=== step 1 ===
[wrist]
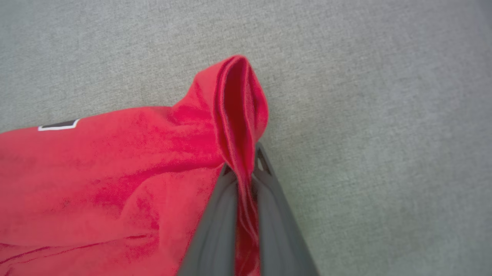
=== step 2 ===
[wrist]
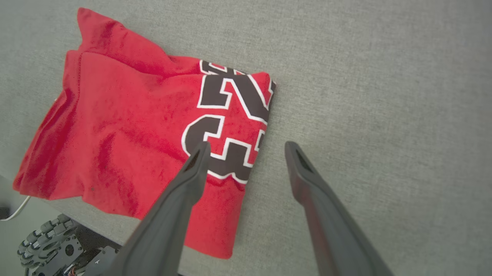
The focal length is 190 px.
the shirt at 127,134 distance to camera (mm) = 170
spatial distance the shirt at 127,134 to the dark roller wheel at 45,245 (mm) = 474
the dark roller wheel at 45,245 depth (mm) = 391
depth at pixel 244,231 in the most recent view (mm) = 167
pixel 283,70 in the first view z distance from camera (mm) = 132
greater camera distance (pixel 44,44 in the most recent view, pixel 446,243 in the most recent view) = pixel 44,44 in the most recent view
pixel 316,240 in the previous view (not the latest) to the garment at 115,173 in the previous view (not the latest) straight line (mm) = 139
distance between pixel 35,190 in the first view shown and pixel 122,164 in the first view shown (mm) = 70
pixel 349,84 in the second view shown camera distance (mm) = 166
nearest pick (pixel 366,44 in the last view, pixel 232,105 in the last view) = pixel 232,105 in the last view
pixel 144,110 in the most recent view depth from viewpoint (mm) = 167
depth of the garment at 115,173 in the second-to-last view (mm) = 124
